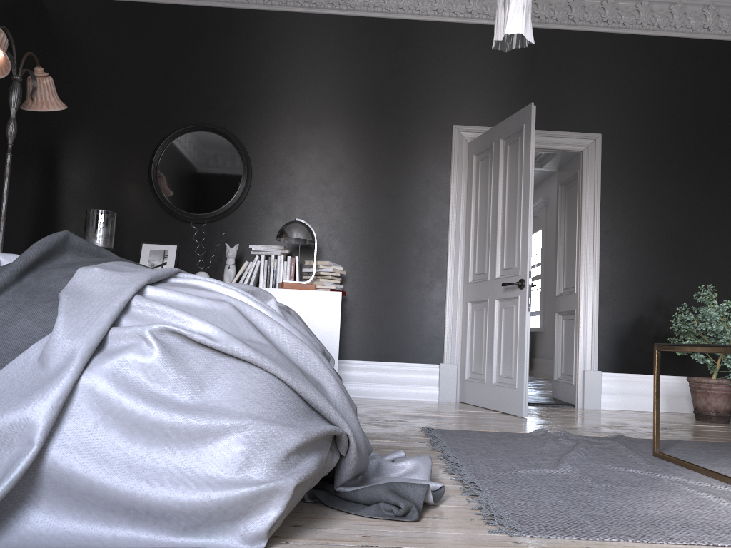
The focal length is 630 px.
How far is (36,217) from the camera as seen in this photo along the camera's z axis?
565 centimetres

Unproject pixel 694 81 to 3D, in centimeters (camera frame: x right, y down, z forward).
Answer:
(310, -194, 598)

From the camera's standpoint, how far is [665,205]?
587 centimetres

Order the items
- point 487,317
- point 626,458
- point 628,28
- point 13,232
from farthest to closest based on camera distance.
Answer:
1. point 628,28
2. point 13,232
3. point 487,317
4. point 626,458

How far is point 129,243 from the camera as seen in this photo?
566 centimetres

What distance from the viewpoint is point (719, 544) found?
1.72 metres

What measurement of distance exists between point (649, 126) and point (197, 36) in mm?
4286

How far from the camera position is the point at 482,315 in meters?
5.40

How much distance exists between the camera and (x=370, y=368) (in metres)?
5.62

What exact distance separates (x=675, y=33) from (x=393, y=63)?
2685mm

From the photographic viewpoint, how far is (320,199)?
227 inches

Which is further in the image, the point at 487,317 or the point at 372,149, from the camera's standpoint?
the point at 372,149

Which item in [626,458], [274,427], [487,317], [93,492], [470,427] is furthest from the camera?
[487,317]

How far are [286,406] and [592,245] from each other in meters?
4.75

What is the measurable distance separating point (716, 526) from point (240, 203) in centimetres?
462

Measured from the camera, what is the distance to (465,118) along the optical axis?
5.87m

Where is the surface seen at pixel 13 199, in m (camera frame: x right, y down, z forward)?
(-3.10, -0.77, 5.58)

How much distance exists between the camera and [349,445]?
74.5 inches

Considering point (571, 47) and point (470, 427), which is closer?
point (470, 427)

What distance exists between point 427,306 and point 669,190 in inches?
98.8

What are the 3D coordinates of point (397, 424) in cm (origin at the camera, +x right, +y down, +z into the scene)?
(20, 85, 393)

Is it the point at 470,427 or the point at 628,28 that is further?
the point at 628,28

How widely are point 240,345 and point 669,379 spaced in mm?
5112
